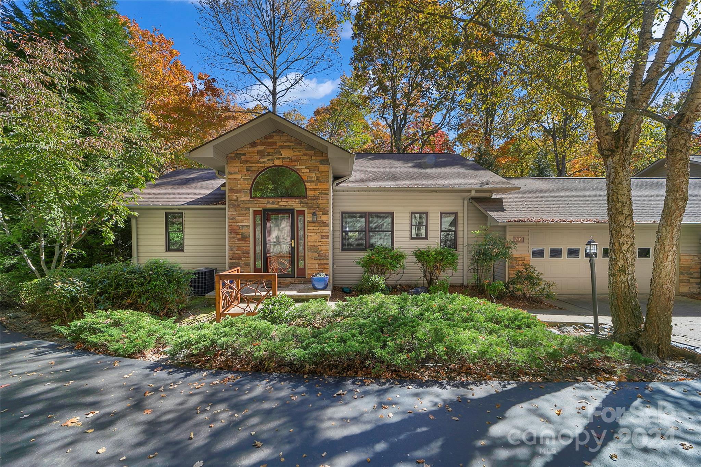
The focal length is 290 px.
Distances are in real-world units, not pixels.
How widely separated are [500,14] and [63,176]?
9.22m

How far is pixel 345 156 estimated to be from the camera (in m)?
7.48

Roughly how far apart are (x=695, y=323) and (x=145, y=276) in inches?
454

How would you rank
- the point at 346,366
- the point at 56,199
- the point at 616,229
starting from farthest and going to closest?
the point at 56,199
the point at 616,229
the point at 346,366

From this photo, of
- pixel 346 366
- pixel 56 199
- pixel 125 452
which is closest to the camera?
pixel 125 452

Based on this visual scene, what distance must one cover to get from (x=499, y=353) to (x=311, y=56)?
52.9 ft

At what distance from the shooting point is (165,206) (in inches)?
368

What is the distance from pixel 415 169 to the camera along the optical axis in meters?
10.5

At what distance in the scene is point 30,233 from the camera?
7.97 meters

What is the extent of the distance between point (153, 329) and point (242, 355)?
1.75 m

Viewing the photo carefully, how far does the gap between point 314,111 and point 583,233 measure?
16.3 m

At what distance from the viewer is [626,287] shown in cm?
476

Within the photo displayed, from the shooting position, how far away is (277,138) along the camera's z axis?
26.0 ft

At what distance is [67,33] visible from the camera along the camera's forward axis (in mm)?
10109

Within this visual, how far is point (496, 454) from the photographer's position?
2412 millimetres

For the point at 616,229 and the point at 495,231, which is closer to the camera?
the point at 616,229

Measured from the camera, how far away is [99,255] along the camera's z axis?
10.2 m

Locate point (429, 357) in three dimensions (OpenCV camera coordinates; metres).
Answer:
(1.10, 1.72, 4.07)

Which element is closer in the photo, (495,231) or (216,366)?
(216,366)

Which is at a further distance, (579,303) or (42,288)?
(579,303)

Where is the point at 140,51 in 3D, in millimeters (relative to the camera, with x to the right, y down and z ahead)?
(-10395, -9045, 14578)

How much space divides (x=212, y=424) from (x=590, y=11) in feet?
24.9

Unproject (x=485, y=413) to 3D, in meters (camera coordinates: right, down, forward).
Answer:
(1.36, 1.82, 2.96)
